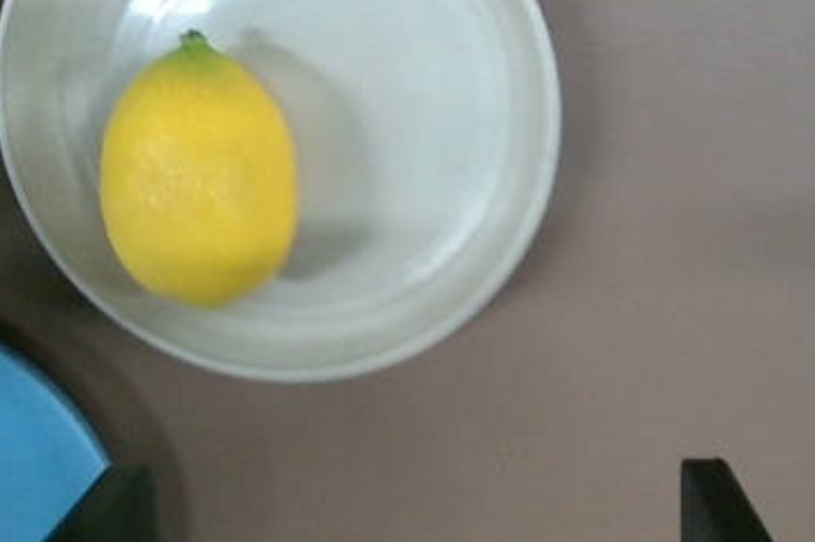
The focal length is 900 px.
Would lifting the lemon straight up in the picture leave it on the left side of the image?
=> yes
If the wrist turned the camera toward the lemon, would it be turning left or right?
=> left
